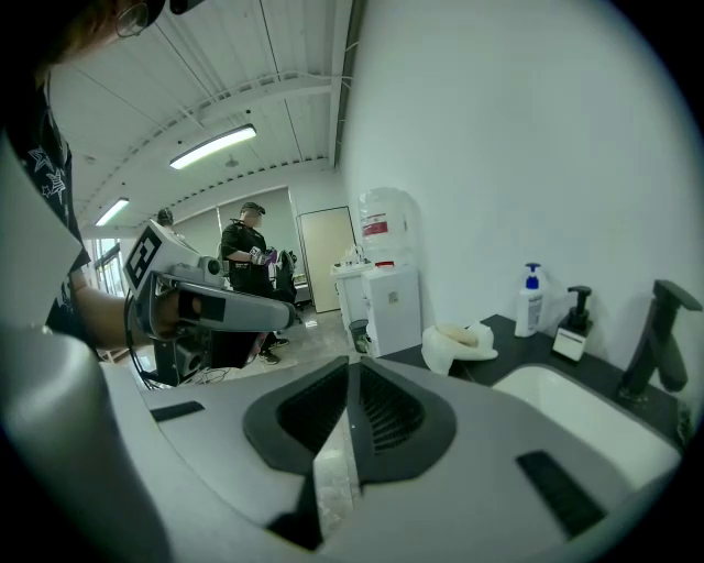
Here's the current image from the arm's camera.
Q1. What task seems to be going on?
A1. People seem to be using handheld grippers, with one held near a sink counter.

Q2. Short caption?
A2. Gripper view beside a sink

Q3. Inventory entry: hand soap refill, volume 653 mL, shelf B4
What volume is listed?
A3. 653 mL

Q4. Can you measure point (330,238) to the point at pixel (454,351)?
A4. Approximately 2.75 m

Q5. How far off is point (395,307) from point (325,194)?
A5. Approximately 2.74 m

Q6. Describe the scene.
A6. A gripper's dark fingertips are in front of a dark counter with a white sink, a black faucet and two pump bottles. Someone on the left holds another handheld device, and a person in dark clothes and a cap stands farther back. The room has white walls, ceiling lights and a water dispenser.

